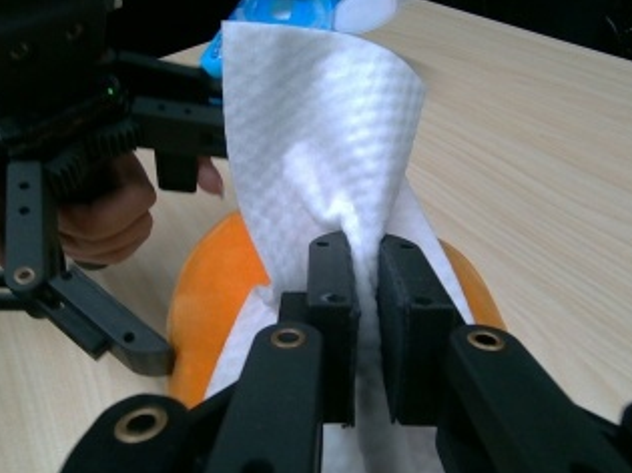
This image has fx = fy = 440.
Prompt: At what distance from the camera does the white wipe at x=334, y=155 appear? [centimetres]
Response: Depth: 10.9 cm.

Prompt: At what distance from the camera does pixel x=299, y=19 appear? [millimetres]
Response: Close to 392 mm.

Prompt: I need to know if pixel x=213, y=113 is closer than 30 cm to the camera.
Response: yep

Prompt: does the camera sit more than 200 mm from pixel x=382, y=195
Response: nope

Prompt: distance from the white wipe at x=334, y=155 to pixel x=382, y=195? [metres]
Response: Around 0.017 m.

